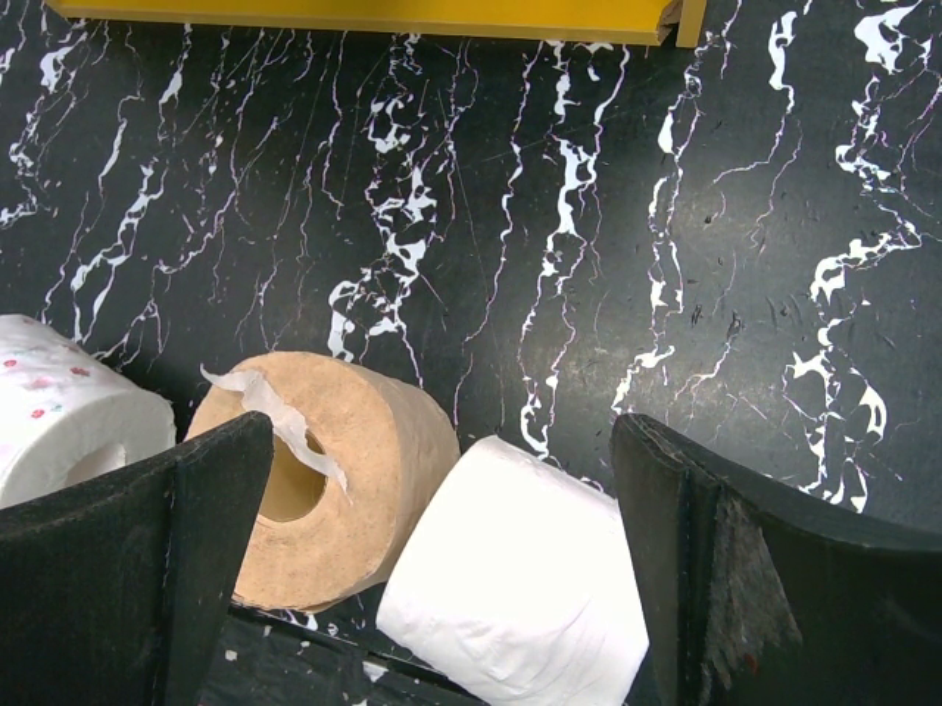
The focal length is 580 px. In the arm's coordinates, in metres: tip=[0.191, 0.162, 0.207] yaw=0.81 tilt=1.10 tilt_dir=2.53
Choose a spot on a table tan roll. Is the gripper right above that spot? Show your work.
Table tan roll: at (348, 465)
Where the gripper would land: (525, 448)
Gap right in the picture ≈ -0.067 m
Gap up in the picture ≈ -0.010 m
Picture right, in the arm's axes = (cos(yaw), sin(yaw)) = (cos(0.81), sin(0.81)) = (0.689, 0.724)
Picture up, in the arm's axes = (-sin(yaw), cos(yaw)) = (-0.724, 0.689)
Move = gap right · picture right + gap up · picture up = -0.067 · (0.689, 0.724) + (-0.010) · (-0.724, 0.689) = (-0.039, -0.055) m
Goal = tip + move = (0.191, 0.162) + (-0.039, -0.055) = (0.152, 0.107) m
Distance to move = √((-0.039)² + (-0.055)²) = 0.067 m
Lined up (within 0.02 m)? 0.067 ≥ 0.02, so no
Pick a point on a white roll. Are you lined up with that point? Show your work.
White roll: at (515, 589)
Where the gripper would land: (525, 448)
Gap right in the picture ≈ 0.003 m
Gap up in the picture ≈ -0.057 m
Picture right, in the arm's axes = (cos(yaw), sin(yaw)) = (cos(0.81), sin(0.81)) = (0.689, 0.724)
Picture up, in the arm's axes = (-sin(yaw), cos(yaw)) = (-0.724, 0.689)
Move = gap right · picture right + gap up · picture up = 0.003 · (0.689, 0.724) + (-0.057) · (-0.724, 0.689) = (0.043, -0.037) m
Goal = tip + move = (0.191, 0.162) + (0.043, -0.037) = (0.234, 0.125) m
Distance to move = √(0.043² + (-0.037)²) = 0.057 m
Lined up (within 0.02 m)? 0.057 ≥ 0.02, so no
